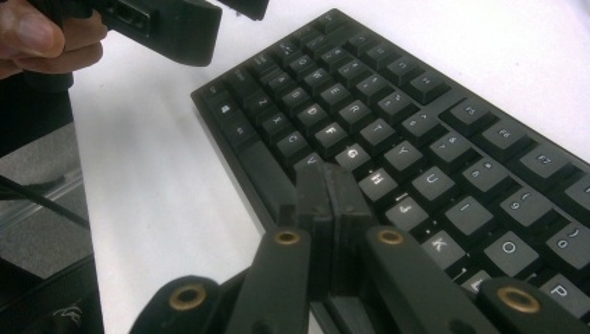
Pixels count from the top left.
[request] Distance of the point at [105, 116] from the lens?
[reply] approximately 9.7 in
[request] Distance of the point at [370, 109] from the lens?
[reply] approximately 6.6 in
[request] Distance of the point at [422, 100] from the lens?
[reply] approximately 6.3 in
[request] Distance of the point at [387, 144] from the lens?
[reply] approximately 6.0 in
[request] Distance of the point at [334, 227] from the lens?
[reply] approximately 2.9 in
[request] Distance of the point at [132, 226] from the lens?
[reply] approximately 7.1 in
